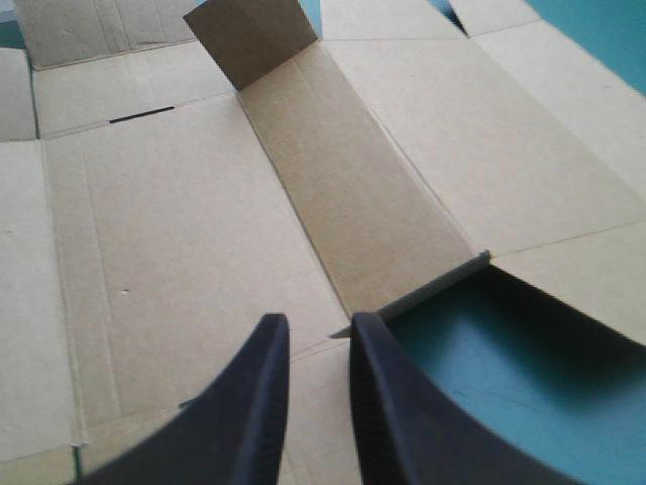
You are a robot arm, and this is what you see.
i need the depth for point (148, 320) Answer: Point (148, 320) sits about 13.7 inches away.
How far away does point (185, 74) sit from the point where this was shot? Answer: It's 20.4 inches away.
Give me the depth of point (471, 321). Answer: 13.5 inches.
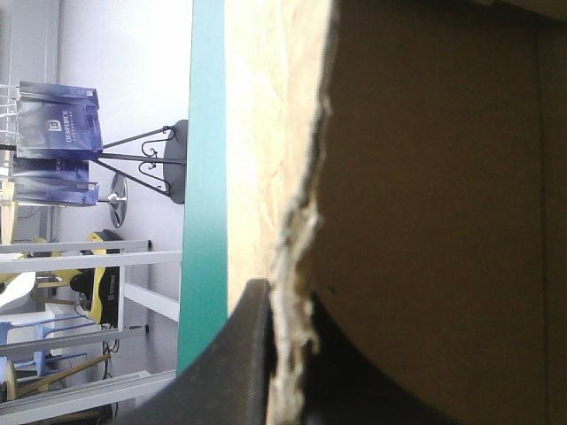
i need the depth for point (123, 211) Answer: Point (123, 211) sits about 120.0 inches away.
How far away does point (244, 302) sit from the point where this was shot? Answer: It's 3.9 inches away.
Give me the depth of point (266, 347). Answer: 3.3 inches.
